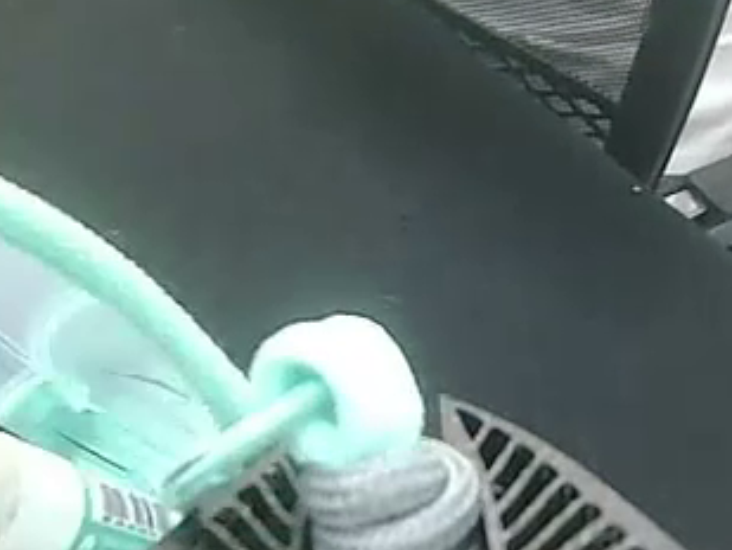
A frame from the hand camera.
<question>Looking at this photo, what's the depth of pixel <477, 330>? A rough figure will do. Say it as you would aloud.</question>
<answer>four hundred sixteen millimetres</answer>
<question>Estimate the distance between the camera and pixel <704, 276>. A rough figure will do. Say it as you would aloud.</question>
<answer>four hundred seventy millimetres</answer>
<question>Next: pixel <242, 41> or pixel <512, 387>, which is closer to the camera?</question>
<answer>pixel <512, 387></answer>
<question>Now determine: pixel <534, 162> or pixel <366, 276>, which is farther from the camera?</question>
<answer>pixel <534, 162></answer>
